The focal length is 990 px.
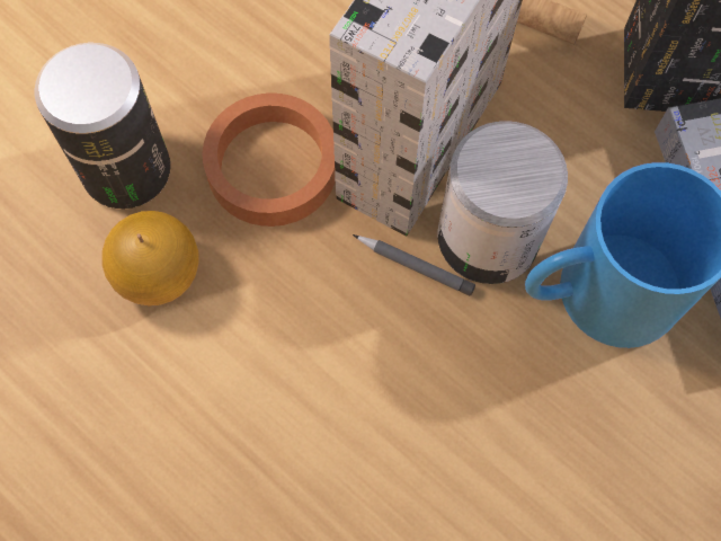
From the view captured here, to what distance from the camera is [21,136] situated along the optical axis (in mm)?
748

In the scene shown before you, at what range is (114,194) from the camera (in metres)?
0.699

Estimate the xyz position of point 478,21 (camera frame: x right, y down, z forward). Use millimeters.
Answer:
(68, -143, 569)

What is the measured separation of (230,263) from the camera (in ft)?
2.336

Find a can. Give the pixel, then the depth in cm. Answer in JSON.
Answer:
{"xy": [104, 124], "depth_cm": 61.6}

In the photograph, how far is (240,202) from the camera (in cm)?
70.3

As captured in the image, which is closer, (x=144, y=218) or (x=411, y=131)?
(x=411, y=131)

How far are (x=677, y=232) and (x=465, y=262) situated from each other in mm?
146

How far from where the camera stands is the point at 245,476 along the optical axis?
0.658 metres

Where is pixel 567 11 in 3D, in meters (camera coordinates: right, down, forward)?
(0.159, -0.199, 0.760)

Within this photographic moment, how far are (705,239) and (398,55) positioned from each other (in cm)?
25.4

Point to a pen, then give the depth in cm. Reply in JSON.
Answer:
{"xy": [418, 265], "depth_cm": 70.2}

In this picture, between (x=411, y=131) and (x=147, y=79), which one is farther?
(x=147, y=79)

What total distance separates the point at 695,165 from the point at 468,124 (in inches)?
6.44

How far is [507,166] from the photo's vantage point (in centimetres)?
61.8

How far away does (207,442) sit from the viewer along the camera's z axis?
2.184 feet

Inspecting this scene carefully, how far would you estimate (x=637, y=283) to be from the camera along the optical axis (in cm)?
58.8

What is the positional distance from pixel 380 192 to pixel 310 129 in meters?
0.095

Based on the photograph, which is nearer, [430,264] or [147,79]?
[430,264]
